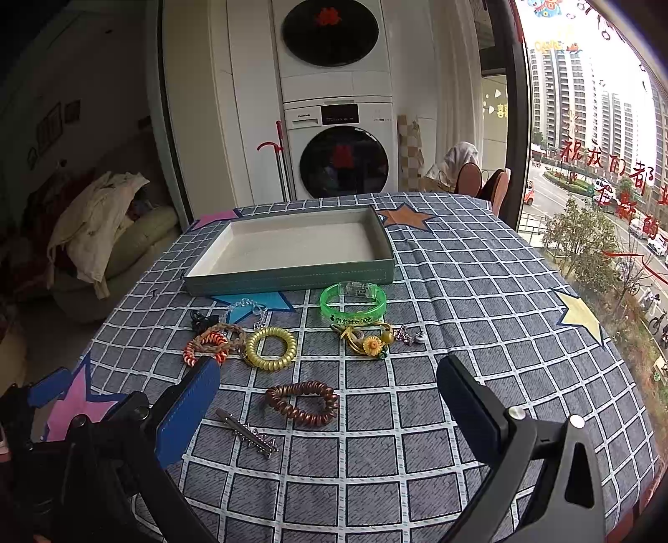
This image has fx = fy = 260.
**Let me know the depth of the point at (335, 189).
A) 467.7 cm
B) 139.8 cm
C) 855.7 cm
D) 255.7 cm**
B)

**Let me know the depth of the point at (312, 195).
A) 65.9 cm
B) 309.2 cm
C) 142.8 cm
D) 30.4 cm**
C)

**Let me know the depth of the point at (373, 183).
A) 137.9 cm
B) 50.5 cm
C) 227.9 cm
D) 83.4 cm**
A)

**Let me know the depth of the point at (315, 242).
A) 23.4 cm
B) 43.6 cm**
B)

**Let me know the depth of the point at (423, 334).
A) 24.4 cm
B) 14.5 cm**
A)

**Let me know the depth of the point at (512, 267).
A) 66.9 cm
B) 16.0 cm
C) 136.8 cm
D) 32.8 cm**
D)

